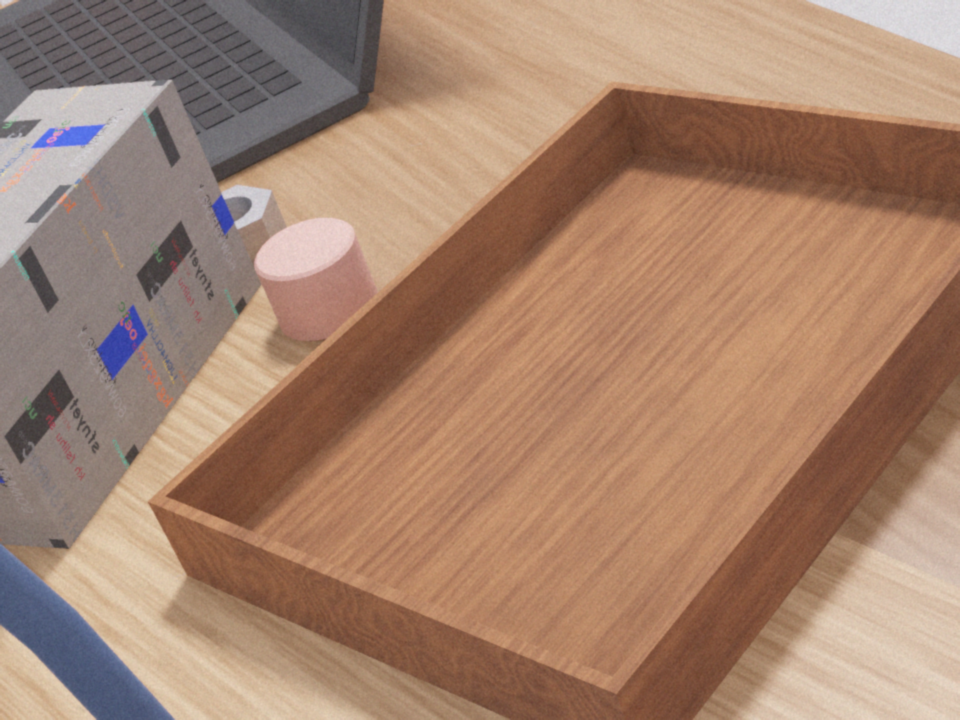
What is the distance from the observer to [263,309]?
71.7 cm

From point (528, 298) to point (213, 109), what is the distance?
0.271 meters

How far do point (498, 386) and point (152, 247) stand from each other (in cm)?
15.1

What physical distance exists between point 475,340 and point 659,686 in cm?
21.7

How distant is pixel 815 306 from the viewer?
0.606m

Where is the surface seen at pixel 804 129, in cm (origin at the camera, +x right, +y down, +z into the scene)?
(12.5, -8.8, 65.6)

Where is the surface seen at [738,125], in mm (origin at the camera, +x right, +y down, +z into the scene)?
(102, -93, 676)

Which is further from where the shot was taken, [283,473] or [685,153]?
[685,153]

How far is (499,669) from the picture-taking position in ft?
1.576

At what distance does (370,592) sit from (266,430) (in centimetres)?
11.4

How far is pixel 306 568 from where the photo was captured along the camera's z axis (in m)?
0.522

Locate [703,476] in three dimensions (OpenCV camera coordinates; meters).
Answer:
(0.072, 0.038, 0.552)

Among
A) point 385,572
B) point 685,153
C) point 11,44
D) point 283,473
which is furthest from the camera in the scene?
point 11,44

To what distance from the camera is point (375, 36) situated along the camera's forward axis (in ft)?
2.702

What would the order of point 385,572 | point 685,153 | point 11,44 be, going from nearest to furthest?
point 385,572 < point 685,153 < point 11,44

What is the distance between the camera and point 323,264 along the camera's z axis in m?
0.667

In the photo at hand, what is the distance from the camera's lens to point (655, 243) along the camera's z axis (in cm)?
66.7

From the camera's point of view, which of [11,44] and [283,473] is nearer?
[283,473]

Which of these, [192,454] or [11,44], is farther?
[11,44]

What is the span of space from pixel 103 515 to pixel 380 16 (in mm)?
305

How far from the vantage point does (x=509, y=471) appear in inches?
22.90

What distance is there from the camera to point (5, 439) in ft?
1.940

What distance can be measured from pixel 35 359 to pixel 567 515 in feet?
0.653
